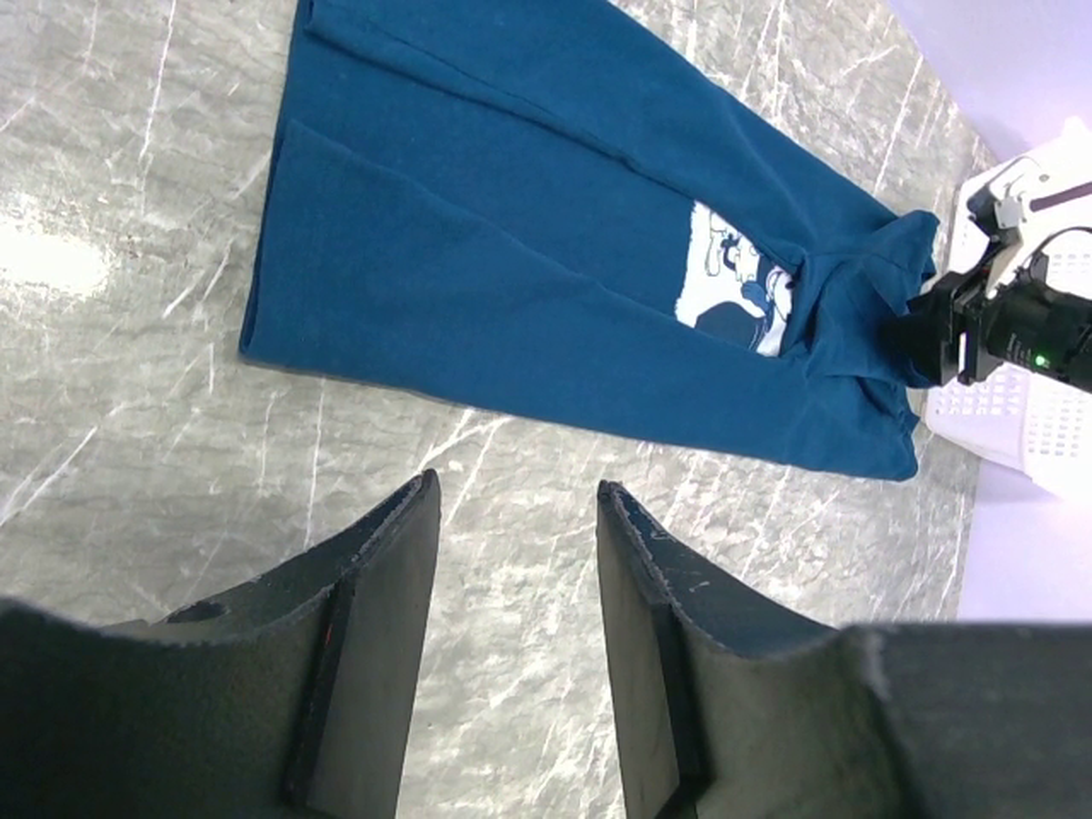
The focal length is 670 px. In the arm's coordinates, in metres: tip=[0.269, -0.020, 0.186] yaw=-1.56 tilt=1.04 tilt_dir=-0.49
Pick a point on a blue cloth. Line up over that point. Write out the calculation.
Blue cloth: pixel (529, 220)
Where the gripper would land: (272, 445)
Gap right in the picture ≈ 0.133 m
Gap up in the picture ≈ 0.118 m
Picture right, in the arm's axes = (cos(yaw), sin(yaw)) = (cos(-1.56), sin(-1.56)) = (0.011, -1.000)
Picture up, in the arm's axes = (-sin(yaw), cos(yaw)) = (1.000, 0.011)
Move = gap right * picture right + gap up * picture up = 0.133 * (0.011, -1.000) + 0.118 * (1.000, 0.011) = (0.119, -0.132) m
New position = tip + move = (0.269, -0.020) + (0.119, -0.132) = (0.388, -0.152) m
Distance to move = sqrt(0.119^2 + (-0.132)^2) = 0.178 m
Lined up before the move (within 0.02 m)? 0.178 >= 0.02, so no
